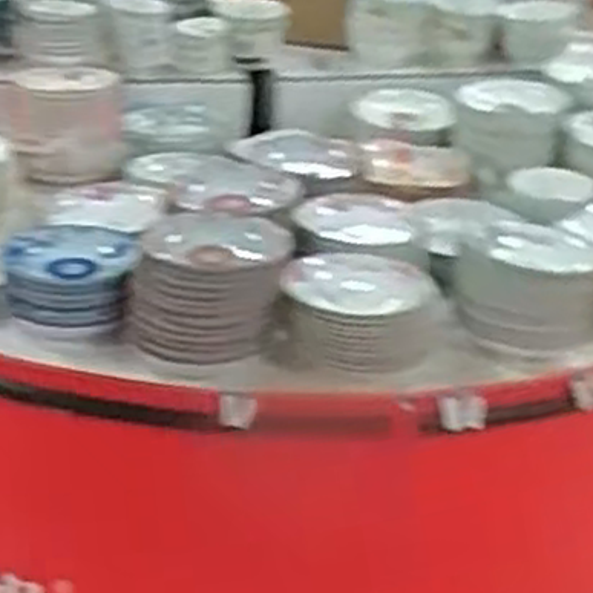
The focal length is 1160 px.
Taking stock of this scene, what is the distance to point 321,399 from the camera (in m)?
1.39

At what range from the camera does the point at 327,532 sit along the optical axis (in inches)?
58.06

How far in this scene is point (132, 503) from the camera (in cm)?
144.6

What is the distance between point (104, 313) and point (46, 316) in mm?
79

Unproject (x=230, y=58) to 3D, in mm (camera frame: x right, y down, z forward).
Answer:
(-121, -437, 2126)

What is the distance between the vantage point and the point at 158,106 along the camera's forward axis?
6.757ft

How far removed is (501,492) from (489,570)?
139 mm

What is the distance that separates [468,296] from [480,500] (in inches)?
10.25

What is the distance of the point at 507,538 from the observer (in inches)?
60.75

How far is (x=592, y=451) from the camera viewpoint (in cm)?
156.3

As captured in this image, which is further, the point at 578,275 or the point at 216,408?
the point at 578,275

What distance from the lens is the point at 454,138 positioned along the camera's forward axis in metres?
2.09

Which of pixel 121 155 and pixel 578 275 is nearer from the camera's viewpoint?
pixel 578 275

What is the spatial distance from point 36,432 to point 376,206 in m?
0.61

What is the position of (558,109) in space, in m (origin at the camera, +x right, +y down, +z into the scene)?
(0.459, -0.329, 2.074)

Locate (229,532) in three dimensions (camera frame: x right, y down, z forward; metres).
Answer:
(-0.086, 0.299, 1.468)

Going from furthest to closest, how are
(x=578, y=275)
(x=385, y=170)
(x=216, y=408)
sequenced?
1. (x=385, y=170)
2. (x=578, y=275)
3. (x=216, y=408)

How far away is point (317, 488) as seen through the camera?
142.8cm

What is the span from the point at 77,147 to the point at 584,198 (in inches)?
31.60

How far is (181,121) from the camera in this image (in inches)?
81.18

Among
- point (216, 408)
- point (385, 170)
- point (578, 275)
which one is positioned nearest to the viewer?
point (216, 408)

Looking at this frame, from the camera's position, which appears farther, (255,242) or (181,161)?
(181,161)

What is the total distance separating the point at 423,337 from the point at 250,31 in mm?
986
